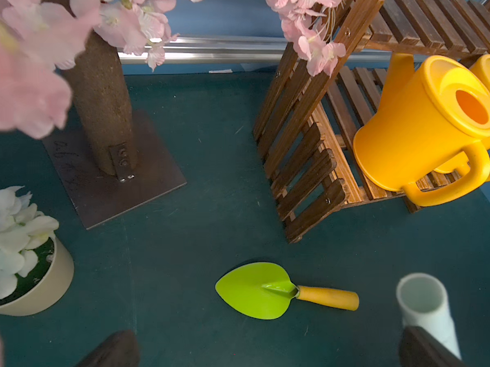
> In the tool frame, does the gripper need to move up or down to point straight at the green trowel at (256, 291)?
down
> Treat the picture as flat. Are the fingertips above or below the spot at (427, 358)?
above
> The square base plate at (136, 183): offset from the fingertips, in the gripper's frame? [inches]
7.3 in left, 3.9 in down, 10.6 in forward
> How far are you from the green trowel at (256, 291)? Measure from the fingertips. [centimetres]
approx. 27.7 cm
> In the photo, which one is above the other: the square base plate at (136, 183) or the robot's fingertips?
the square base plate at (136, 183)
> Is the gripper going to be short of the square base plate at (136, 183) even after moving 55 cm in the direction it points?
no
